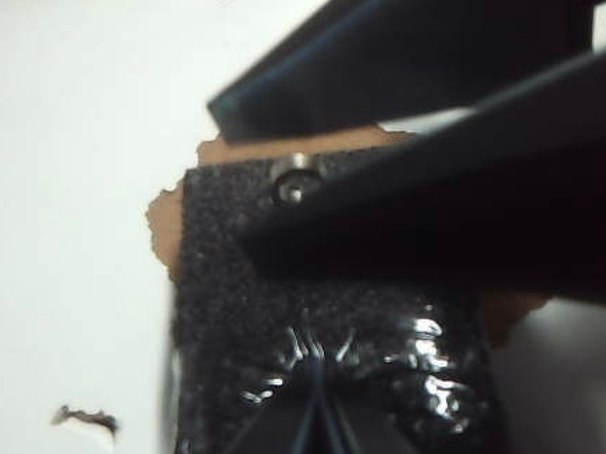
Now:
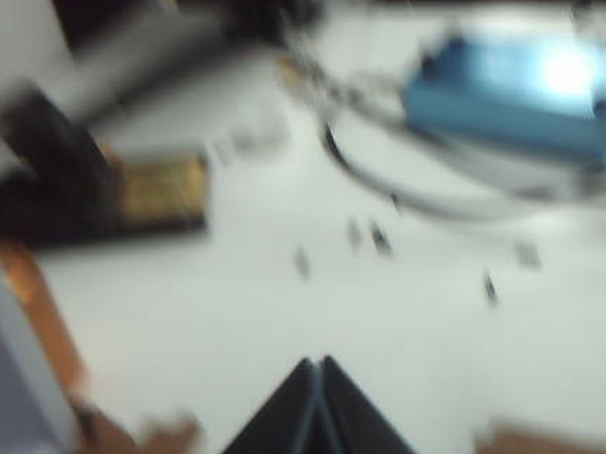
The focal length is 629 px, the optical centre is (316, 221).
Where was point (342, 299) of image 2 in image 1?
[70, 28]
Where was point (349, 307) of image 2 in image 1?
[80, 36]
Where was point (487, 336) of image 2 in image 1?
[256, 37]
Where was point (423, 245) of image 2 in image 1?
out of view
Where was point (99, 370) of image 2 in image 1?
out of view
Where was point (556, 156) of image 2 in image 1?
out of view
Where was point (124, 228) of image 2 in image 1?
out of view
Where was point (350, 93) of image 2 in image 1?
out of view
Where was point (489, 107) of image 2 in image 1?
out of view
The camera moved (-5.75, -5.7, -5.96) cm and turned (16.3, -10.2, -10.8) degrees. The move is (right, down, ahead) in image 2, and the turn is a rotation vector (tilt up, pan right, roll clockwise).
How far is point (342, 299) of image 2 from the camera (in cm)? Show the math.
In image 1: (70, 28)
Lens distortion: small
Corrected for the turn = (70, 28) rotated by (-16.3, 10.2, 10.8) degrees = (221, 188)
Shift in x = 221 - 342 = -121 px
Pixels from centre = 221 - 316 = -95 px
Depth = (focal length × move right - pixels from centre × move ahead) / shift = (629 × (-5.75) - (-95) × (-5.96)) / (-121) = (-3616.75 - 566.2) / (-121) = -4182.95 / (-121) = 34.6 cm
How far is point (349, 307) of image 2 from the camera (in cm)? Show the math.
In image 1: (80, 36)
Lens distortion: small
Corrected for the turn = (80, 36) rotated by (-16.3, 10.2, 10.8) degrees = (228, 196)
Shift in x = 228 - 349 = -121 px
Pixels from centre = 228 - 316 = -88 px
Depth = (focal length × move right - pixels from centre × move ahead) / shift = (629 × (-5.75) - (-88) × (-5.96)) / (-121) = (-3616.75 - 524.48) / (-121) = -4141.23 / (-121) = 34.2 cm
